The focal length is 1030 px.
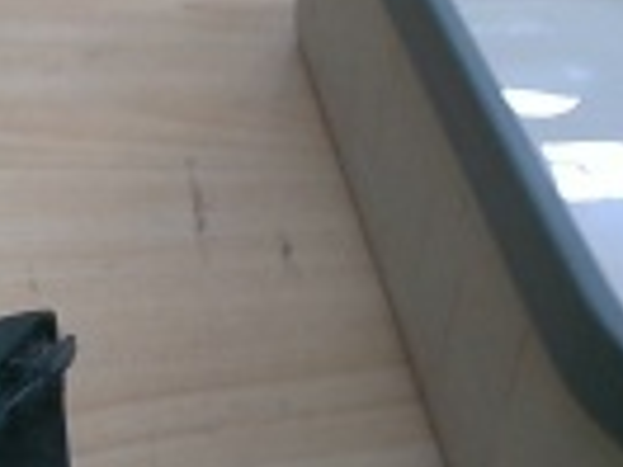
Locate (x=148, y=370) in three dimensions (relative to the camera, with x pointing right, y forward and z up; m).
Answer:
(-0.037, 0.229, -0.031)

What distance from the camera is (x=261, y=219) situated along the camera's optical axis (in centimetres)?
27.1

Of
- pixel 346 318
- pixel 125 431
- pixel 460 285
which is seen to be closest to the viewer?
pixel 460 285

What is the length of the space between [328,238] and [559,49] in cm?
12.6

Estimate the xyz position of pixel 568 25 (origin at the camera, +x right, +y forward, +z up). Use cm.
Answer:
(8.8, 35.7, 7.1)

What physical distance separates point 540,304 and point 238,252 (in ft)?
0.411

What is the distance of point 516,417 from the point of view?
6.81 inches

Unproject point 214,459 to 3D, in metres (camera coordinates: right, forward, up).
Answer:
(-0.020, 0.214, -0.048)

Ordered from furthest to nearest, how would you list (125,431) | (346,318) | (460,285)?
(346,318), (125,431), (460,285)

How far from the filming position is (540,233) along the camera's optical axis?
0.145 m

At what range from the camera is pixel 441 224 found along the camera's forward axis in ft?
0.662

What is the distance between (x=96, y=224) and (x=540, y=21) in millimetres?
178

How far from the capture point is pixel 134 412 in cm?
22.0

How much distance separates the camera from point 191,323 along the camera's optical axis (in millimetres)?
241

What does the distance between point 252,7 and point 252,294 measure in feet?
0.438

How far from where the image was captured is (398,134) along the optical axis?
0.223m

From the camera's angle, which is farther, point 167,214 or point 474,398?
point 167,214

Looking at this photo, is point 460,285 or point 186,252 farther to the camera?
point 186,252

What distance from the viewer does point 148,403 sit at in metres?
0.222

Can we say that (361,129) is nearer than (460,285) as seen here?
No

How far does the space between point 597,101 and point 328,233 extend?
0.358 ft

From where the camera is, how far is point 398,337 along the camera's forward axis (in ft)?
0.807

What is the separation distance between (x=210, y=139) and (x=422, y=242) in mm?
97
